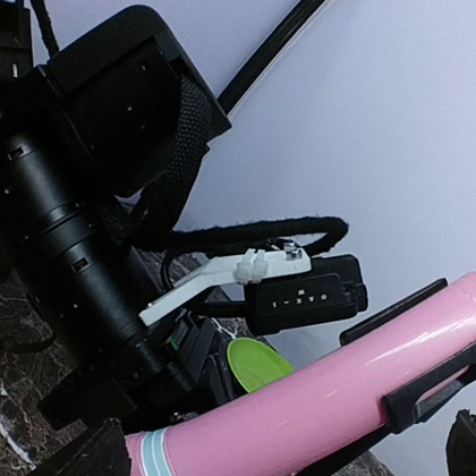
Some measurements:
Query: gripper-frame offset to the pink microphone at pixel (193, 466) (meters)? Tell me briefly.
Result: 0.031 meters to the left, 0.024 meters down and 0.006 meters forward in the hand's frame.
